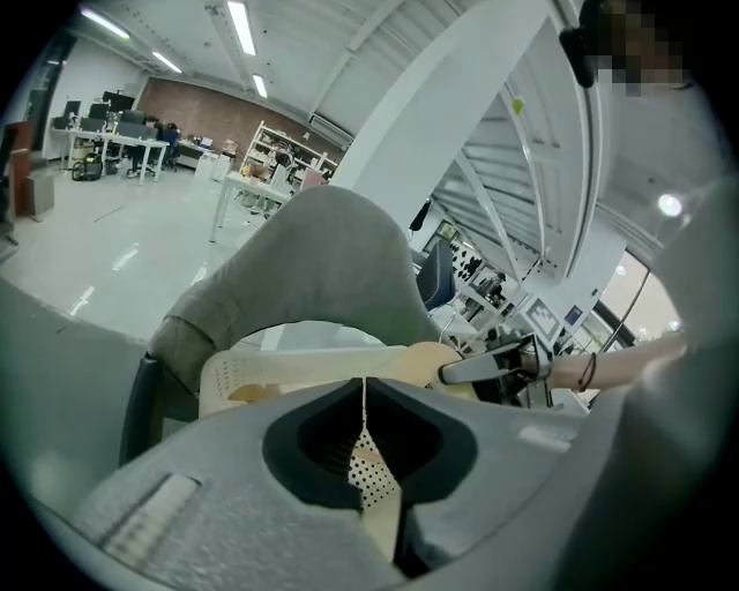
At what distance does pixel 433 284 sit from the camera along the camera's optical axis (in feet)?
1.731

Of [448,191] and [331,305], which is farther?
[448,191]

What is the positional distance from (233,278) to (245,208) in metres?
3.947

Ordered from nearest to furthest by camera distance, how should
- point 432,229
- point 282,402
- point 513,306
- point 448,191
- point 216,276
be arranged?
point 282,402 < point 216,276 < point 448,191 < point 513,306 < point 432,229

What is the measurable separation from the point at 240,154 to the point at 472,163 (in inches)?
208.06

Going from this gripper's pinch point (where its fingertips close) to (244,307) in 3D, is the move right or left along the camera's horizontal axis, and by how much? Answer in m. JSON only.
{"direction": "left", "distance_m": 0.169}

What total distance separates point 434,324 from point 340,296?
223 mm

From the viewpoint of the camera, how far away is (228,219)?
222.6cm

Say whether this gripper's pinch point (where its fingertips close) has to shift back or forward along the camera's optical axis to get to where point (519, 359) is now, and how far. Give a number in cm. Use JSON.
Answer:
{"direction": "forward", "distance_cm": 6.7}

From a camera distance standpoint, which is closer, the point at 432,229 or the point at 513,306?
the point at 513,306

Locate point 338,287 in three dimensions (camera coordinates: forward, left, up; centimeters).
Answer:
(35.3, 5.5, 1.0)

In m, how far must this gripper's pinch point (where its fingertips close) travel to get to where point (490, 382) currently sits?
0.204

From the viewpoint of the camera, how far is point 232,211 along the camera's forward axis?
8.253ft

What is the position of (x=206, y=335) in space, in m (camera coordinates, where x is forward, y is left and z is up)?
(0.135, 0.158, -0.042)

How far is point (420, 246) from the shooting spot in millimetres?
5319

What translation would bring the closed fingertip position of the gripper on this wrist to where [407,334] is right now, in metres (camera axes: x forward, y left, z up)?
(0.291, -0.090, -0.045)

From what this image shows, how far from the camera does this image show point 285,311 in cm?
29.4

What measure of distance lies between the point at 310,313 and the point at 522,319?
14.10 inches

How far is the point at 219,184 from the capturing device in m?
3.296

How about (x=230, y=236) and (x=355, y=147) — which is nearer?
(x=355, y=147)

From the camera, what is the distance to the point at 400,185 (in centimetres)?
40.8

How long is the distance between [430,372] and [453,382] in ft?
0.099

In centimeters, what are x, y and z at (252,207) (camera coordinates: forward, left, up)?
(305.6, 236.4, 179.2)

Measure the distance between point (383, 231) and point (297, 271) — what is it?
0.193m

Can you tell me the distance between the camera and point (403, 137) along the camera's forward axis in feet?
1.088

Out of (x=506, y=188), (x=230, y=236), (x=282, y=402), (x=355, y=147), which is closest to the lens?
(x=282, y=402)

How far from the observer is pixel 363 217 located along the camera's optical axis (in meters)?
0.323
